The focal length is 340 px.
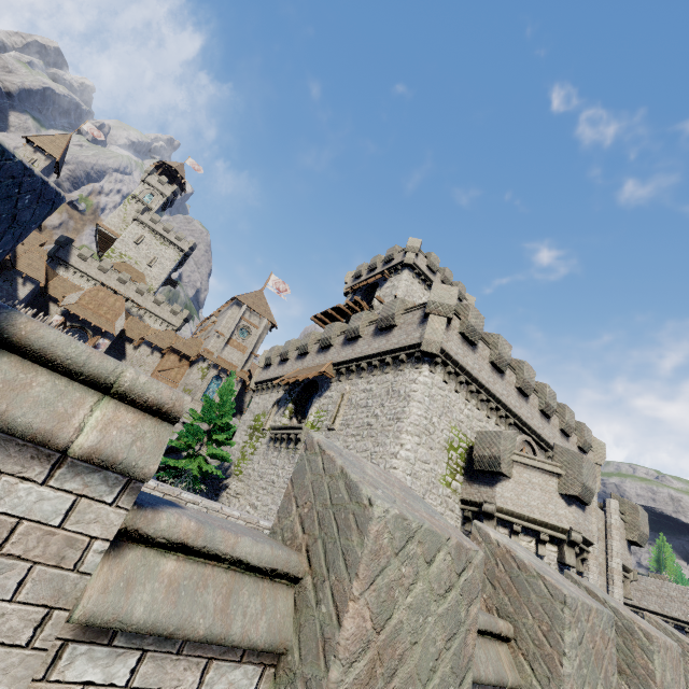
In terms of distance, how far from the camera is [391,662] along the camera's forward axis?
211cm

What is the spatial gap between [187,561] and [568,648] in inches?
153

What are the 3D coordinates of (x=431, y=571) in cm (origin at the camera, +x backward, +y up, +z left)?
(-247, -162, -62)

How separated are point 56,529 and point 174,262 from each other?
2956 inches

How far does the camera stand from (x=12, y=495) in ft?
5.20

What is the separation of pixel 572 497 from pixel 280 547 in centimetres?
1682

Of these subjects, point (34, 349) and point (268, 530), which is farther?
point (268, 530)

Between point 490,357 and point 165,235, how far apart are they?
222ft

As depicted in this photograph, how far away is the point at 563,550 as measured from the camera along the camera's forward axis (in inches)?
555

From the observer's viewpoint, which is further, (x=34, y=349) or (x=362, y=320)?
(x=362, y=320)

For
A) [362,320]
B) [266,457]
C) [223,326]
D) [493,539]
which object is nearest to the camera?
[493,539]

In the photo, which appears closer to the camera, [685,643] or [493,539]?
[493,539]

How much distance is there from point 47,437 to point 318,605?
6.01 feet

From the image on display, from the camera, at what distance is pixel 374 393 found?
716 inches

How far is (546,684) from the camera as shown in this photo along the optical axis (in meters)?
3.41

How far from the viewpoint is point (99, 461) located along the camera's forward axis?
1742 mm

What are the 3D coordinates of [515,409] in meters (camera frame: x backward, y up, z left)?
(-20.17, -3.81, -9.99)

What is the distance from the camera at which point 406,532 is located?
94.1 inches

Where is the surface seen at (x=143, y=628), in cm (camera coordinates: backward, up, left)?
(-175, -144, 102)

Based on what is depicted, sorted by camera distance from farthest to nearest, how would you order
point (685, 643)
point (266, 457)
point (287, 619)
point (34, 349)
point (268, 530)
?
point (266, 457) → point (685, 643) → point (268, 530) → point (287, 619) → point (34, 349)

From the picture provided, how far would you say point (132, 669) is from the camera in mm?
1759

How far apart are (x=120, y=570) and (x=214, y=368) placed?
143 feet

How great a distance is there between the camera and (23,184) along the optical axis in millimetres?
1877
